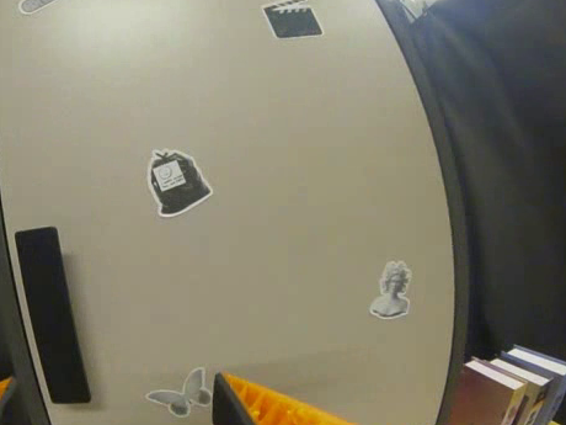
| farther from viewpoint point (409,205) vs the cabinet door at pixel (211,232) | Point (409,205). |
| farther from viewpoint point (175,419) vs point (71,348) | Point (175,419). |
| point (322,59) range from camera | 12 inches. |
